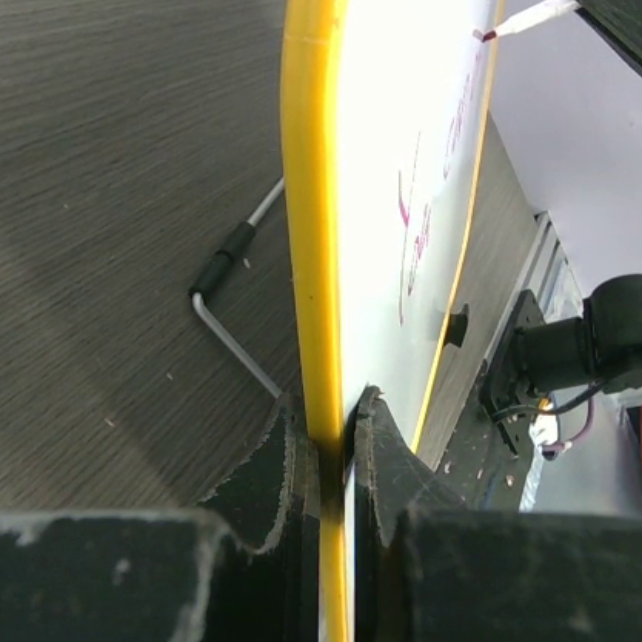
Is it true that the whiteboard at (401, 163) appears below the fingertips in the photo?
Nope.
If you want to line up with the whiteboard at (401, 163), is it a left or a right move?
right
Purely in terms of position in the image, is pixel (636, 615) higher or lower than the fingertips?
Lower.
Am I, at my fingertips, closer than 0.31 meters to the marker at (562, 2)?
Yep.
